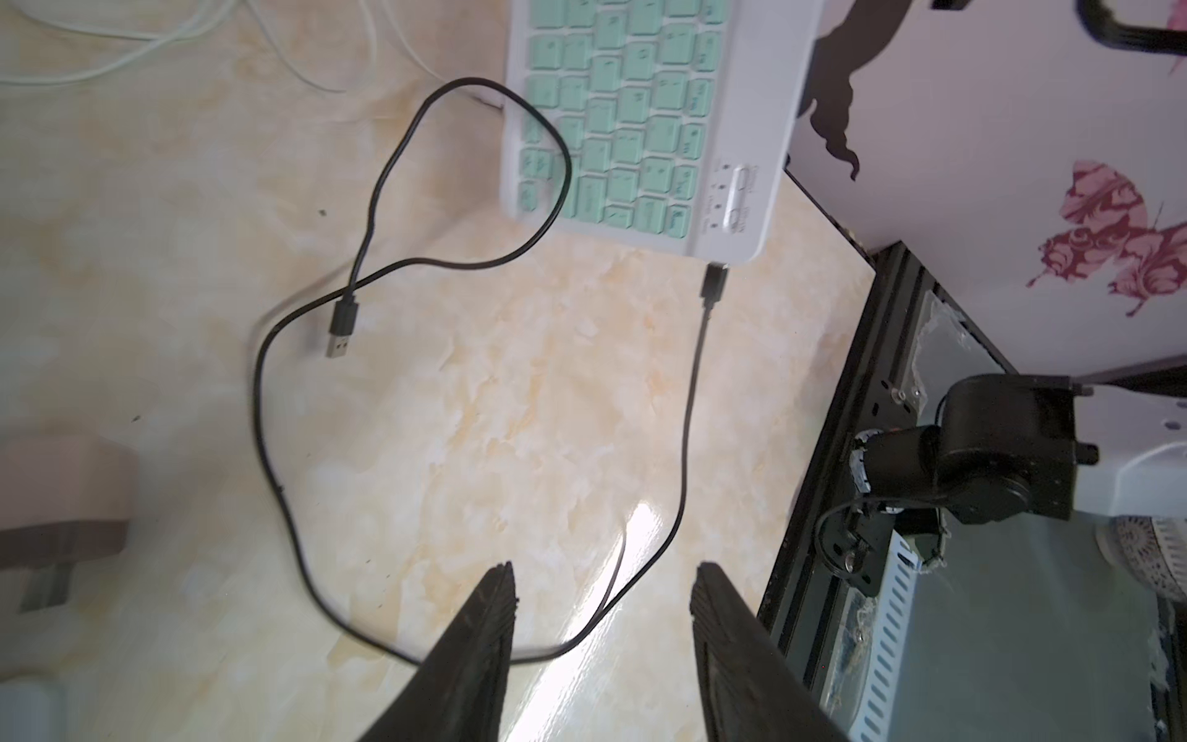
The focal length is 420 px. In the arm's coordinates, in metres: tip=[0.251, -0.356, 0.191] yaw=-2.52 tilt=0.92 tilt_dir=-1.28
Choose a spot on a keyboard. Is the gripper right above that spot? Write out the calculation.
Keyboard: at (642, 129)
Spot straight below the gripper: (482, 556)
Gap right in the image ~ 0.036 m
Gap up in the image ~ 0.184 m
Image right, in the arm's axes = (cos(yaw), sin(yaw)) = (cos(-2.52), sin(-2.52)) = (-0.813, -0.582)
Image up, in the arm's axes = (-sin(yaw), cos(yaw)) = (0.582, -0.813)
Move = gap right * image right + gap up * image up = 0.036 * (-0.813, -0.582) + 0.184 * (0.582, -0.813) = (0.078, -0.171) m
Goal = tip + move = (0.251, -0.356) + (0.078, -0.171) = (0.329, -0.527) m
Distance to move = sqrt(0.078**2 + (-0.171)**2) = 0.188 m
Lined up (within 0.02 m)? 0.188 >= 0.02, so no
